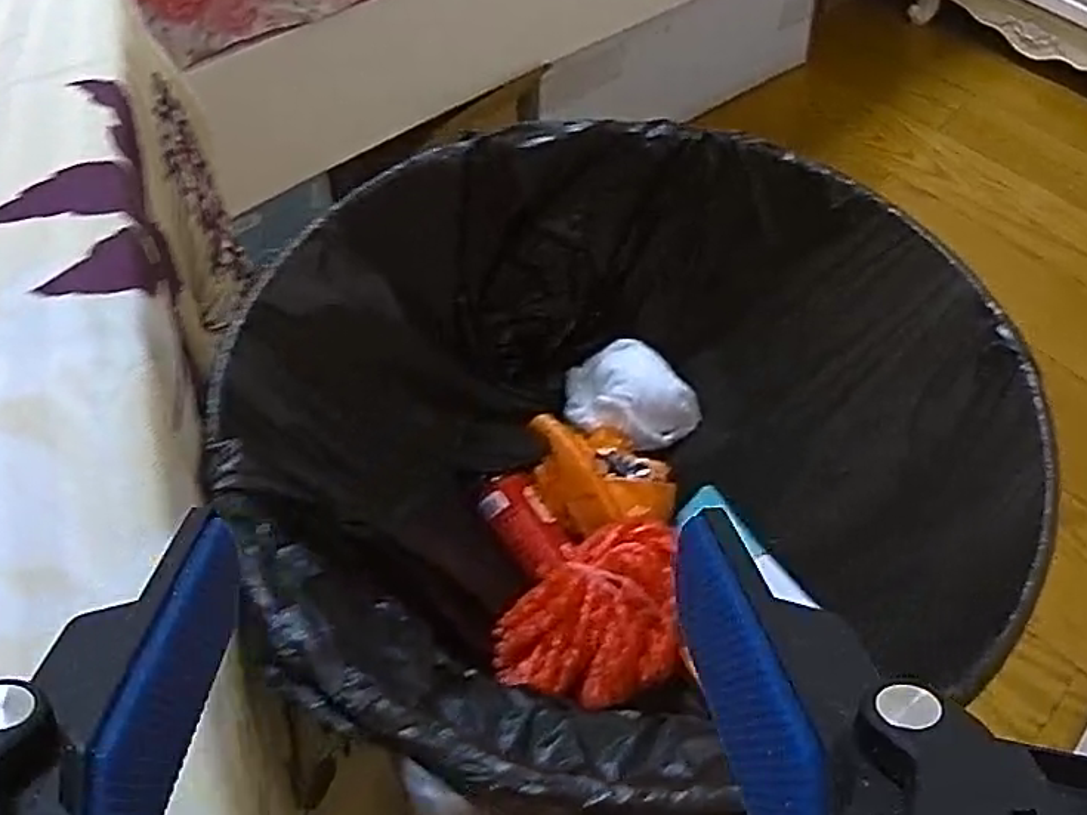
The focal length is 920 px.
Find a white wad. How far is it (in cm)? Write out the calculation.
Pixel: (624, 388)
Edge pixels: (590, 360), (669, 446)
Size in pixels = √((669 − 590)² + (446 − 360)²) = 117 px
Real size ≈ 5.0 cm
Distance from the camera = focal length × real size ÷ size in pixels = 920 × 5.0 ÷ 117 = 39.3 cm
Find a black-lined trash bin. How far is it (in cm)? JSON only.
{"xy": [873, 366], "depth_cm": 32.1}
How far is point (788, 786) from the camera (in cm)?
7.4
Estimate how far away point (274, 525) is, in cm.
25.0
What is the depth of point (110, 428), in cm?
19.0
